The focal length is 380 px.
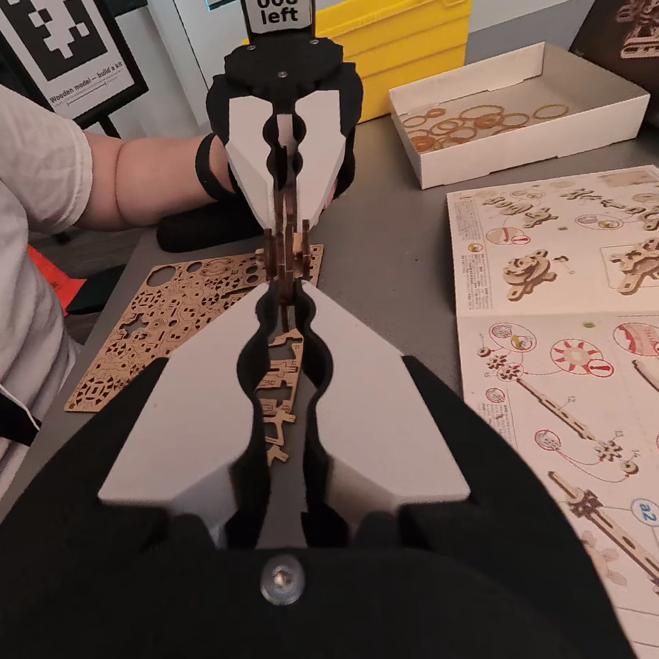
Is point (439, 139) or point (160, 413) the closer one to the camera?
point (160, 413)

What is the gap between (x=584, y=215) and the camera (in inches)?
10.42

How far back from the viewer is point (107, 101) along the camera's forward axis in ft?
2.447

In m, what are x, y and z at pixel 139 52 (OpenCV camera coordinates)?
(-1.220, -1.768, 2.228)

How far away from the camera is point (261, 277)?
1.036 feet

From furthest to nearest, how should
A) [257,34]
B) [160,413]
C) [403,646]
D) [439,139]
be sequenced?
[439,139] > [257,34] > [160,413] > [403,646]

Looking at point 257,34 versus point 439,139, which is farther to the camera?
point 439,139

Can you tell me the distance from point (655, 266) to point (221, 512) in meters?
0.259

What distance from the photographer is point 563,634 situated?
54mm

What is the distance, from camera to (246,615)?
47 mm

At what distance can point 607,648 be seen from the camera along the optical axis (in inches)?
2.08

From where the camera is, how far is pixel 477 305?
9.61 inches

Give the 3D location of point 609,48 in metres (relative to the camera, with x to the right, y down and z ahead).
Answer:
(0.244, -0.249, 0.356)

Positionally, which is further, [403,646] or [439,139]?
[439,139]

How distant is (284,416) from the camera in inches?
8.59

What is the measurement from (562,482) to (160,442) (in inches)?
6.82

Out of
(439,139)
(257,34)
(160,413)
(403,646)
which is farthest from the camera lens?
(439,139)

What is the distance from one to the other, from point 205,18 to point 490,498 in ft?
9.959

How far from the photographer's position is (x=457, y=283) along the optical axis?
25.0 centimetres

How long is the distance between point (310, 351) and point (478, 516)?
0.053m

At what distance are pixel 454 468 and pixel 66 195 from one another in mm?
431

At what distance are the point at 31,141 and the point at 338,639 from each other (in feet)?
1.442

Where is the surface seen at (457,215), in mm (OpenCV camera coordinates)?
(96, -88, 302)
